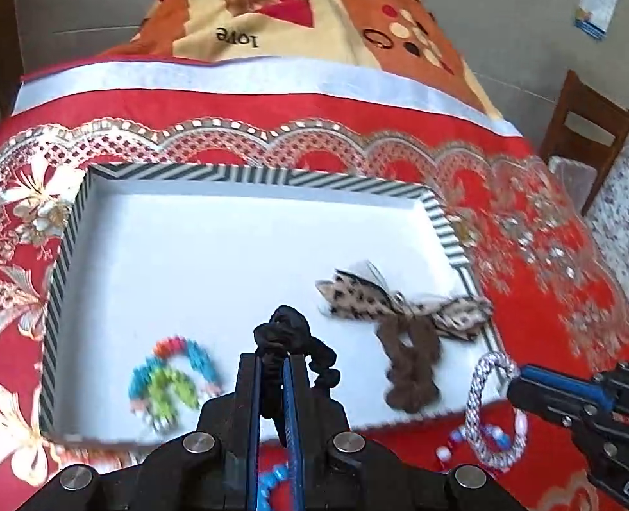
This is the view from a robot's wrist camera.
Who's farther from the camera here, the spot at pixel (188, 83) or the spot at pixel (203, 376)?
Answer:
the spot at pixel (188, 83)
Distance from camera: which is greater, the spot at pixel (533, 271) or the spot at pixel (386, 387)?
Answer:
the spot at pixel (533, 271)
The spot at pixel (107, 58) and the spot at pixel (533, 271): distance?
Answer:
0.542 m
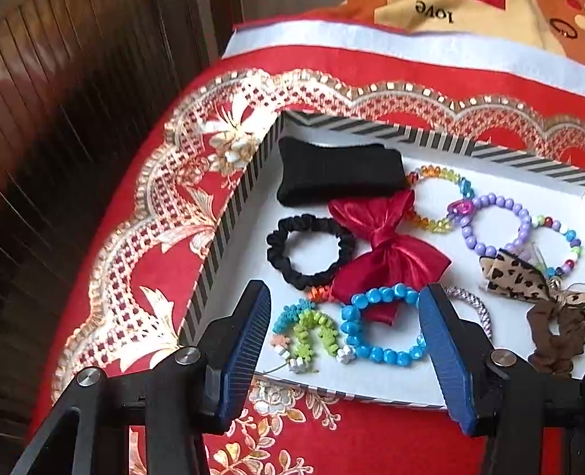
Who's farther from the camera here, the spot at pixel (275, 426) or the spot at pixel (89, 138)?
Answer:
the spot at pixel (89, 138)
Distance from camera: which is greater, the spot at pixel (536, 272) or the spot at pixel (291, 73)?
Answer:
the spot at pixel (291, 73)
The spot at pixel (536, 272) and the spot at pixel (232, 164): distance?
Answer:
0.276 m
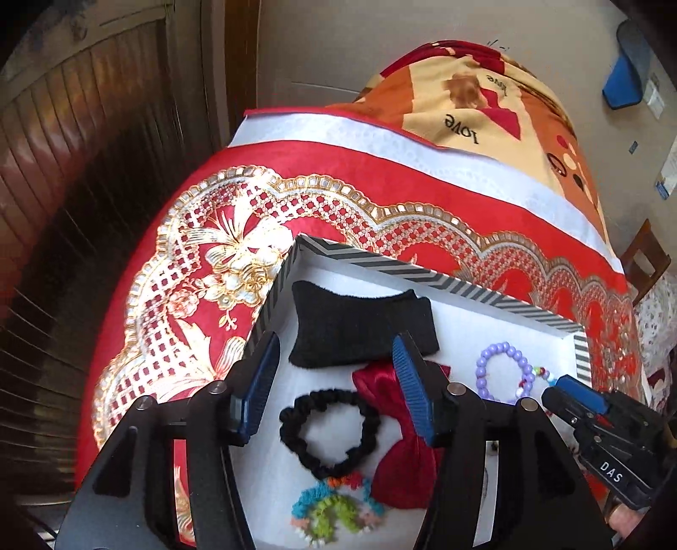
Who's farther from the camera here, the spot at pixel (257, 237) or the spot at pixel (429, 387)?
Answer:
the spot at pixel (257, 237)
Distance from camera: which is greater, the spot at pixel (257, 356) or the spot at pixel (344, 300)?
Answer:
the spot at pixel (344, 300)
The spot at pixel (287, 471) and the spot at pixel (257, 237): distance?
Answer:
0.182 m
